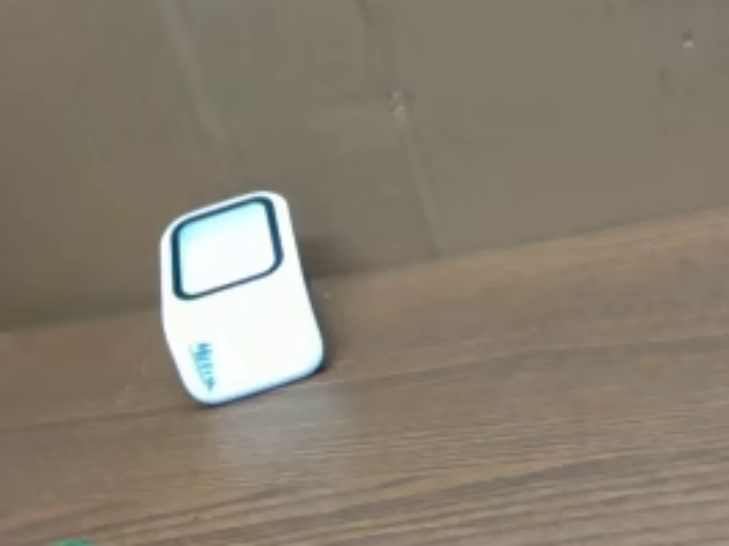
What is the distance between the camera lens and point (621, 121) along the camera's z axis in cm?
58.0

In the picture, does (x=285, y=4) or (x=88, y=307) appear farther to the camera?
(x=88, y=307)

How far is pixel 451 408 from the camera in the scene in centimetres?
46.8

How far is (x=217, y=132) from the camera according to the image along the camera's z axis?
66.1cm

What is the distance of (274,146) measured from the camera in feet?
2.144

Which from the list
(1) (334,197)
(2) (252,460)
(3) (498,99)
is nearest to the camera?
(2) (252,460)

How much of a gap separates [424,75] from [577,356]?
0.230 metres

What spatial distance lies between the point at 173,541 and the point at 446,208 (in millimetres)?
313

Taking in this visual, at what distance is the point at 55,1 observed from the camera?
645 mm

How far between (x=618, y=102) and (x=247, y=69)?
25.7 centimetres

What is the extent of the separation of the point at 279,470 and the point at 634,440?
181mm

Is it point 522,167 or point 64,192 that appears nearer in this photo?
point 522,167

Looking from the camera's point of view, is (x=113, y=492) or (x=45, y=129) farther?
(x=45, y=129)

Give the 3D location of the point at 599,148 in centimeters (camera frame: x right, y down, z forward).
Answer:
(15.7, -8.3, 59.2)

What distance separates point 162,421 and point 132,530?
0.350 feet

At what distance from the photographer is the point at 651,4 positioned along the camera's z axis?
54.4cm

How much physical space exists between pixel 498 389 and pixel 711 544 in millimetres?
158

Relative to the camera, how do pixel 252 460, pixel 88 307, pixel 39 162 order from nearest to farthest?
1. pixel 252 460
2. pixel 39 162
3. pixel 88 307

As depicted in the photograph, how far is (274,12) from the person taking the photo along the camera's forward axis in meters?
0.608

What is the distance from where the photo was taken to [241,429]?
513mm

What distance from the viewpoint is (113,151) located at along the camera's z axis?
2.268 ft

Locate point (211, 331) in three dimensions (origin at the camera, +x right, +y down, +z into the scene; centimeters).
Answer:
(-9.1, 3.5, 52.9)

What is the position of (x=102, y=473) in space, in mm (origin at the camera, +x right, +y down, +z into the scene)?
(-152, 117, 515)
